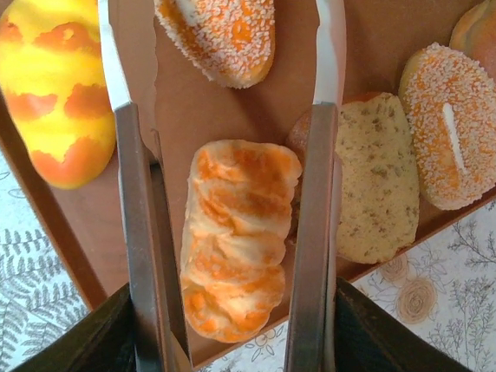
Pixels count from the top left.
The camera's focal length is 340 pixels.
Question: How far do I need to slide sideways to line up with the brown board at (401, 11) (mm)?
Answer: right: 119 millimetres

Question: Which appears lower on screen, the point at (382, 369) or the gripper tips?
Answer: the point at (382, 369)

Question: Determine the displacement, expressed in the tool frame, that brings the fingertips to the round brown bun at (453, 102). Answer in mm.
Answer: right: 134 millimetres, up: 23 millimetres, forward: 131 millimetres

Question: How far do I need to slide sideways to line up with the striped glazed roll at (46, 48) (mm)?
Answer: left: 81 millimetres

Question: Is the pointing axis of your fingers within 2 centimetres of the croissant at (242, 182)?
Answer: yes

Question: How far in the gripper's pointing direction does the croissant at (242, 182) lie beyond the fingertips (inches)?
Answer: 3.3 inches

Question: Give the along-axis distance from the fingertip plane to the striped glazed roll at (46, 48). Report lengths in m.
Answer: 0.085 metres

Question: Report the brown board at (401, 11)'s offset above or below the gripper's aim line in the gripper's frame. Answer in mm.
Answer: up: 73 millimetres

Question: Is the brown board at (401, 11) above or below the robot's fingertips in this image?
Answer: above

